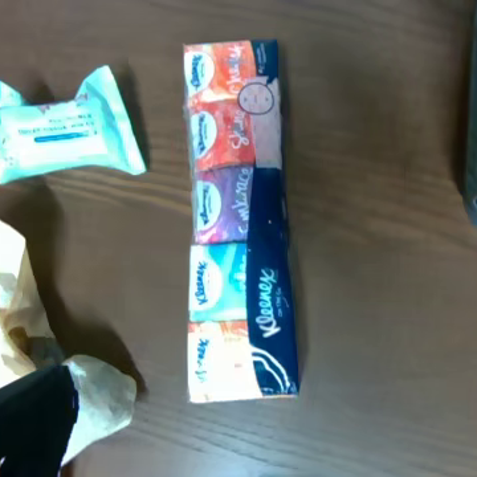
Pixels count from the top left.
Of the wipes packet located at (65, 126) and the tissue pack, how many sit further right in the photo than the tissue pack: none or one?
None

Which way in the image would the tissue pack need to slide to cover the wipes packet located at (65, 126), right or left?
Left

